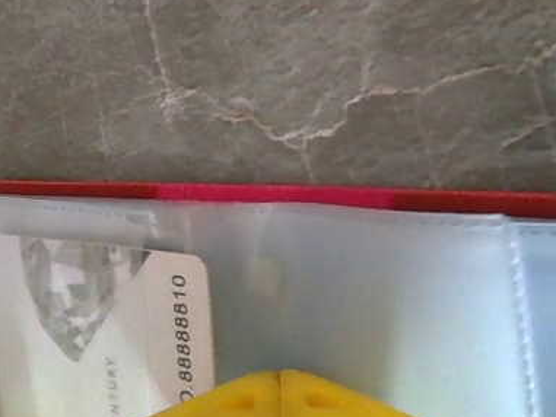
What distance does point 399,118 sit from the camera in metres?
0.084

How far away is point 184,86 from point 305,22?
2.5 cm

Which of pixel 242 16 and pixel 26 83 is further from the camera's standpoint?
pixel 26 83

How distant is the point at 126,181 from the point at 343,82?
4.7cm

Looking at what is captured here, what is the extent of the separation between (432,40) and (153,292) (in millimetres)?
60

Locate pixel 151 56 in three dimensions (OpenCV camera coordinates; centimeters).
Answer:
(-2.3, -2.8, 10.3)

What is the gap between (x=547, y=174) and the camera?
76 mm

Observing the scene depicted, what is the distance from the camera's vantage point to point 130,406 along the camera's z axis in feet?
0.343

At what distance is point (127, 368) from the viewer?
10.3 centimetres

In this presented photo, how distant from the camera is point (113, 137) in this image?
10.9cm

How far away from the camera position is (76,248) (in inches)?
4.07

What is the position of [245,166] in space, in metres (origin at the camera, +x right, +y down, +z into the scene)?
(-0.005, -0.007, 0.097)

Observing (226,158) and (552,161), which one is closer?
(552,161)

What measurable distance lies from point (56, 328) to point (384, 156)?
69 mm

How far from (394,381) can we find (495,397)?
0.014 metres

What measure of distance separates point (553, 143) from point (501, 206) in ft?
0.036

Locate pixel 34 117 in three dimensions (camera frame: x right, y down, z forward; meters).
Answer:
(-0.051, -0.019, 0.118)

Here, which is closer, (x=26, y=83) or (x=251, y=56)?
(x=251, y=56)

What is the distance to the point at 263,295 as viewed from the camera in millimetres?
92

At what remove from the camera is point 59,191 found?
0.117 meters

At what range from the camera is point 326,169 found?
0.091 meters
